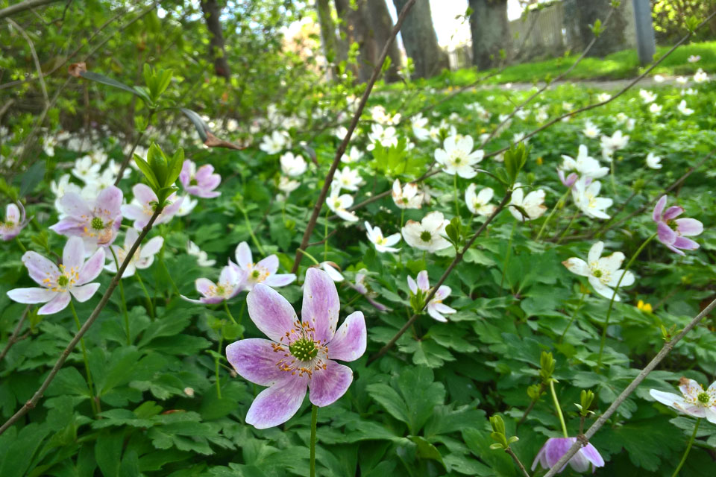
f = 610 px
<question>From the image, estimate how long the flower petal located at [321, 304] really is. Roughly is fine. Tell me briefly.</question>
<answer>About 2 cm, I think.</answer>
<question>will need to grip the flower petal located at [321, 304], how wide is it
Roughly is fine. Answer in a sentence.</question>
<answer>I'd put it at 1 cm.</answer>
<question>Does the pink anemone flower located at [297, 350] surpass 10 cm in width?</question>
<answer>nope</answer>
